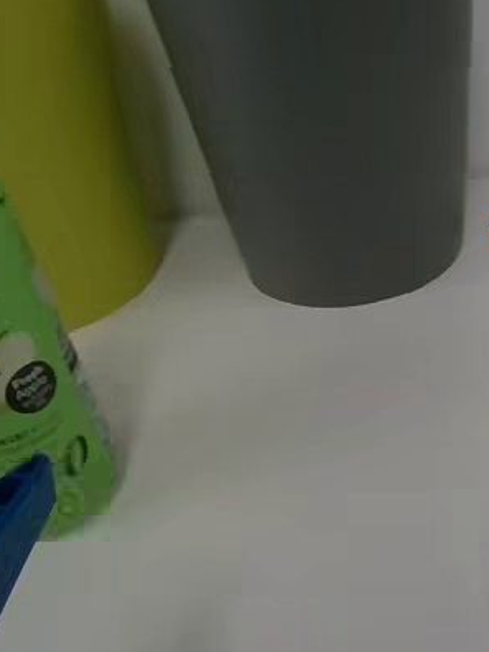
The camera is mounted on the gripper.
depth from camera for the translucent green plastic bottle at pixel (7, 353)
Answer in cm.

Approx. 25.3cm.

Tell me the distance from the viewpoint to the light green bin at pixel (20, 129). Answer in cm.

Approx. 37.4cm.

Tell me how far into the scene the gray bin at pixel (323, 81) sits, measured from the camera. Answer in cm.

Approx. 32.2cm.

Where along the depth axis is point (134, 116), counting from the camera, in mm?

Approx. 525mm.

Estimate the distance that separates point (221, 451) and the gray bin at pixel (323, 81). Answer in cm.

Approx. 19.5cm.

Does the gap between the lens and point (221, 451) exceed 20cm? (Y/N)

Y.

